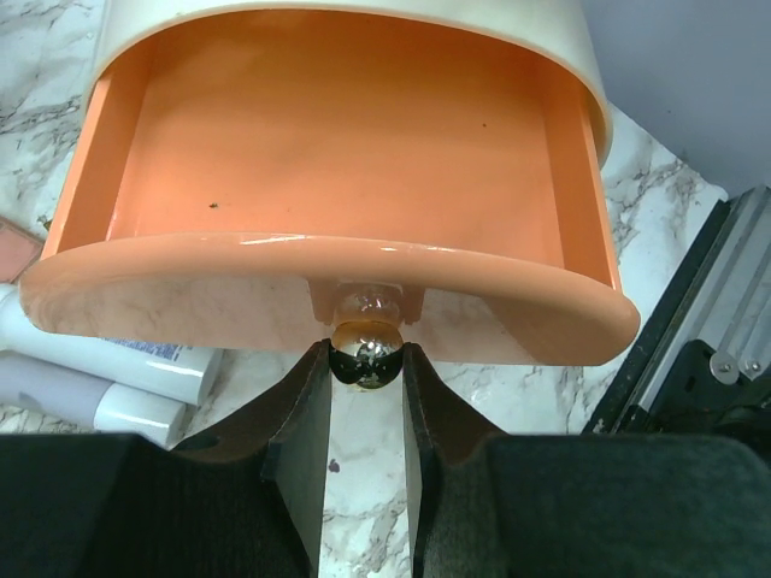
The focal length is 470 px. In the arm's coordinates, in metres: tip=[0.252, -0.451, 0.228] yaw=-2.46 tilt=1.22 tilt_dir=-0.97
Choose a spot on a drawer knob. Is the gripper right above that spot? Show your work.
Drawer knob: at (365, 344)
Spot straight below the gripper: (368, 354)
Gap right in the image ≈ -0.003 m
Gap up in the image ≈ -0.001 m
Image right, in the arm's axes = (cos(yaw), sin(yaw)) = (cos(-2.46), sin(-2.46)) = (-0.777, -0.630)
Image up, in the arm's axes = (-sin(yaw), cos(yaw)) = (0.630, -0.777)
Move = gap right · image right + gap up · image up = -0.003 · (-0.777, -0.630) + (-0.001) · (0.630, -0.777) = (0.002, 0.003) m
New position = tip + move = (0.252, -0.451) + (0.002, 0.003) = (0.254, -0.448) m
Distance to move = √(0.002² + 0.003²) = 0.004 m
Lined up (within 0.02 m)? 0.004 < 0.02, so yes
